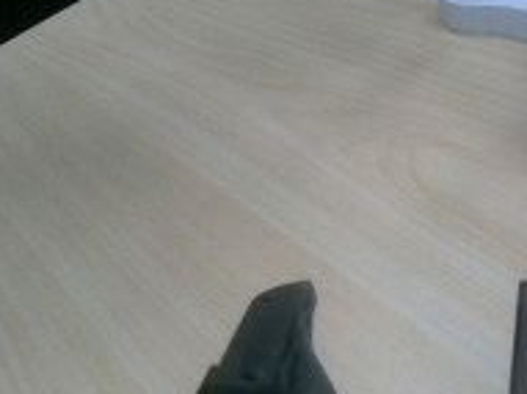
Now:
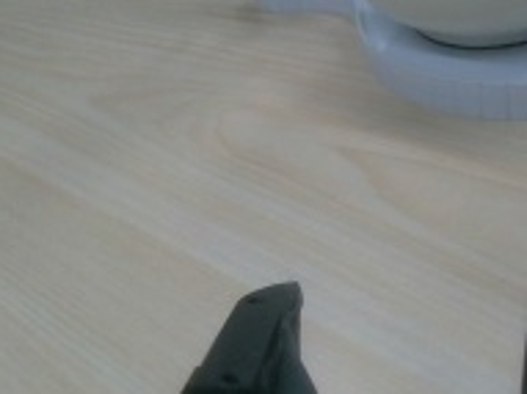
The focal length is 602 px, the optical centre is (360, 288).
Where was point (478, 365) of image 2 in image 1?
out of view
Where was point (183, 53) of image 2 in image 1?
[365, 70]
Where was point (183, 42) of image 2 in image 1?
[364, 57]
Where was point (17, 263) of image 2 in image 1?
[217, 287]
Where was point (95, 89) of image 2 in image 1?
[276, 100]
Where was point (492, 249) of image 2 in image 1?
out of view
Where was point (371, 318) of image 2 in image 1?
out of view
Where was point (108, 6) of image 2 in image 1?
[280, 4]
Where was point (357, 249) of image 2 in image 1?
out of view
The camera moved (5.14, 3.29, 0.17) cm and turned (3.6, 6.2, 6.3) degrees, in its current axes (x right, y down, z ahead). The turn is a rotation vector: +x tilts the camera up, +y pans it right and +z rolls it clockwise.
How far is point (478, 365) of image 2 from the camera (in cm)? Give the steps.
In image 1: out of view, so can't triangulate
Depth: about 15.9 cm
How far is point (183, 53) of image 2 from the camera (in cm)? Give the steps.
In image 1: (365, 70)
Lens distortion: small
Without the rotation = (365, 70) rotated by (-3.6, -6.2, -6.3) degrees = (279, 115)
Parallax in x = 279 - 183 = 96 px
Pixels from centre = 279 - 360 = -81 px
Depth = (focal length * move right - pixels from centre * move ahead) / parallax = (602 * 5.14 - (-81) * 0.17) / 96 = (3094.28 - (-13.77)) / 96 = 3108.05 / 96 = 32.4 cm
